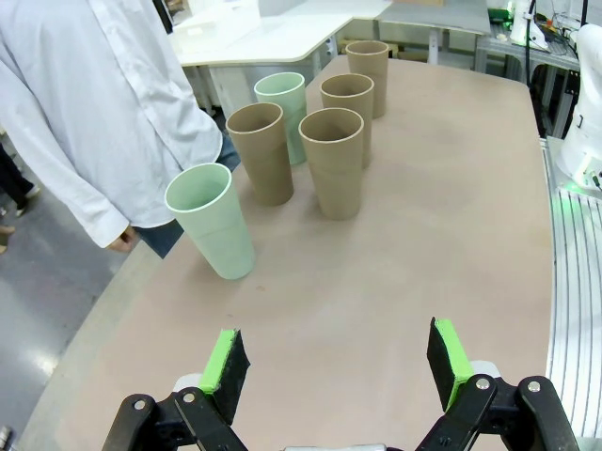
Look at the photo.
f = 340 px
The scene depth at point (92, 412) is 37 cm.
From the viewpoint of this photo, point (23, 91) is 43 cm away.
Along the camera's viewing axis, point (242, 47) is 125 cm out.
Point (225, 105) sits 223 cm from the camera.
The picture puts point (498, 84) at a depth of 79 cm.
